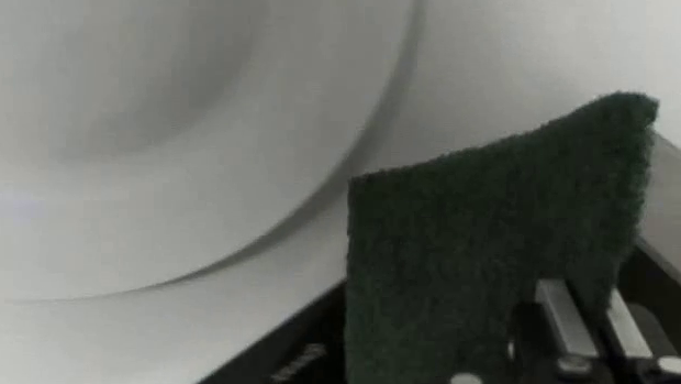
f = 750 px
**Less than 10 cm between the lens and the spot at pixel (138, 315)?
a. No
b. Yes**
a

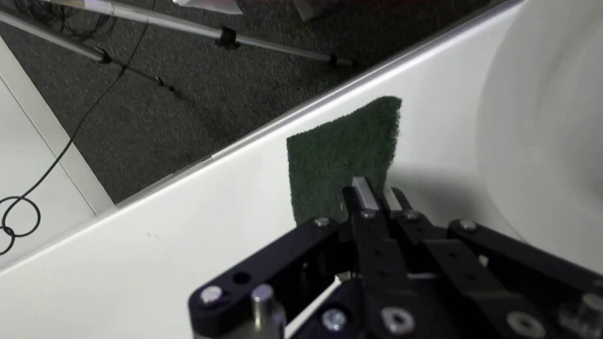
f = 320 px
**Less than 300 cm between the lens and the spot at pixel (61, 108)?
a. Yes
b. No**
a

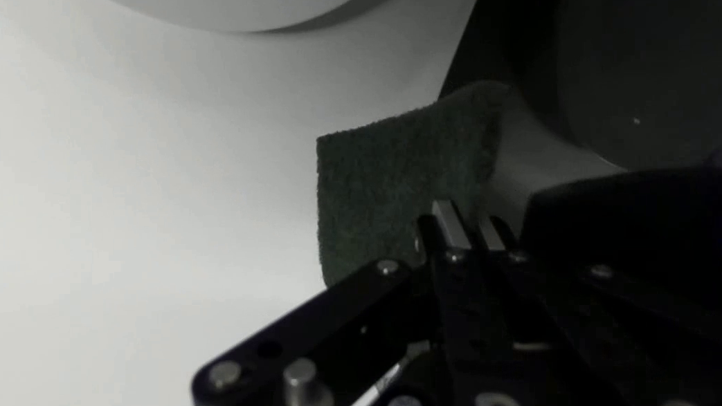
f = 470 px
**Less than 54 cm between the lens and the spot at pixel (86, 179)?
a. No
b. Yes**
b

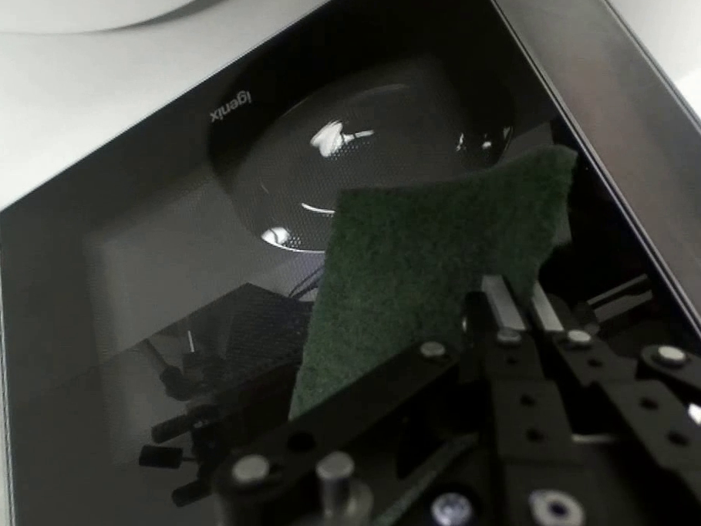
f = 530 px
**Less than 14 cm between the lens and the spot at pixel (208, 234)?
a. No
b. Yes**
a

